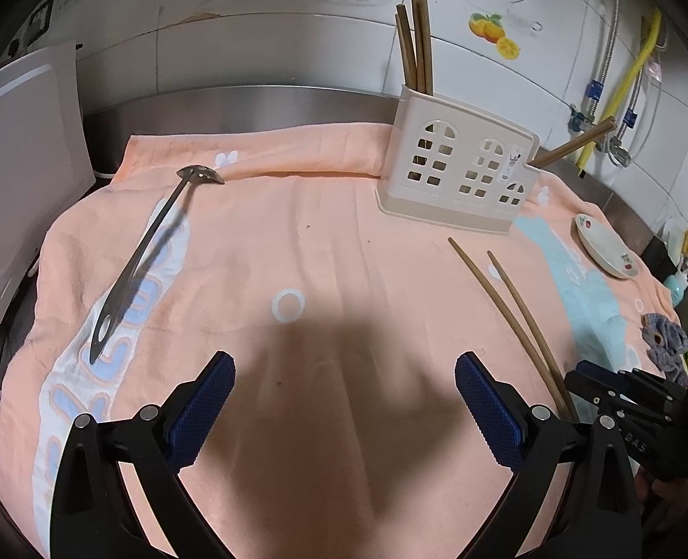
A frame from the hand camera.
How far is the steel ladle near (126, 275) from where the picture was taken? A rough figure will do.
The depth of the steel ladle near (126, 275) is 7 inches.
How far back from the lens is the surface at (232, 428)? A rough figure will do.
The surface at (232, 428) sits 5 inches from the camera.
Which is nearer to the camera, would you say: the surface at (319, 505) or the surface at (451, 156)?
Between the surface at (319, 505) and the surface at (451, 156), the one more in the foreground is the surface at (319, 505).
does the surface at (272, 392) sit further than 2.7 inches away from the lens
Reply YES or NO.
YES.
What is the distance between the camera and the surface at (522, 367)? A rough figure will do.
The surface at (522, 367) has a depth from the camera of 7 inches.
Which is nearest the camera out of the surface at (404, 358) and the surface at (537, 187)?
Between the surface at (404, 358) and the surface at (537, 187), the one that comes first in depth is the surface at (404, 358).
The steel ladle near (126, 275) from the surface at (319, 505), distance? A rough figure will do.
The straight-line distance between the steel ladle near (126, 275) and the surface at (319, 505) is 9 inches.
